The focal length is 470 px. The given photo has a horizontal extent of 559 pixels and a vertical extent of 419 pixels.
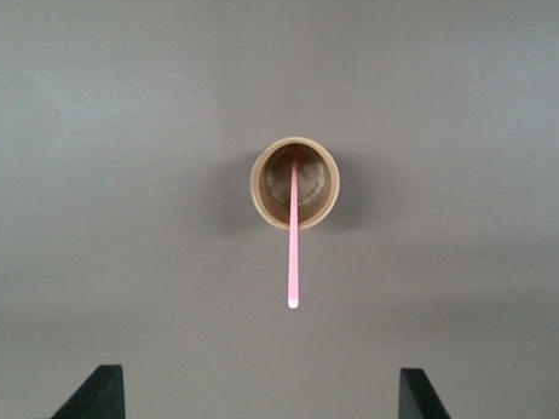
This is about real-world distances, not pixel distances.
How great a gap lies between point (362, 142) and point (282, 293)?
199mm

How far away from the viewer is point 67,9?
20.65 inches

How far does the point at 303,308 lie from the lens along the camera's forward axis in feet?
1.82

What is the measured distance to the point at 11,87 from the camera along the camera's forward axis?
53.8 centimetres

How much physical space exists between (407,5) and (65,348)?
22.22 inches

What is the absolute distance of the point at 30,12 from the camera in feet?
1.73

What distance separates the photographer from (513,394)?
558mm

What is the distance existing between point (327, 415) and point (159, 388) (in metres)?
0.21

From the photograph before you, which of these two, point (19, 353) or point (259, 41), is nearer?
point (259, 41)

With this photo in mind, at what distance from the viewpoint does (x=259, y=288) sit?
0.56 metres

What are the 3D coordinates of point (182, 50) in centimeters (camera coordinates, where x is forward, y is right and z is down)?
(52.5, -10.8, -17.7)

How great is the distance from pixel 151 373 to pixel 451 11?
1.793ft

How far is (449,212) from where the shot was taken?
0.53 metres

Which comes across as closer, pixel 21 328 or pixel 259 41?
pixel 259 41

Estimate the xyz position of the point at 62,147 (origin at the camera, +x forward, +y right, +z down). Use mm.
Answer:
(544, -249, -72)

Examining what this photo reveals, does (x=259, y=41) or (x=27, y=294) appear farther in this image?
(x=27, y=294)

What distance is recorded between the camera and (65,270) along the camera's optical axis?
56.3 centimetres

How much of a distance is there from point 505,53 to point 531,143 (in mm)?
105

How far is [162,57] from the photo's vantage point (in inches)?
20.73

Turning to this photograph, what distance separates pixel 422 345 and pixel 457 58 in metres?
0.34

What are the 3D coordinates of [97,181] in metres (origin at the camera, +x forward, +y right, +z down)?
(0.547, -0.210, -0.033)
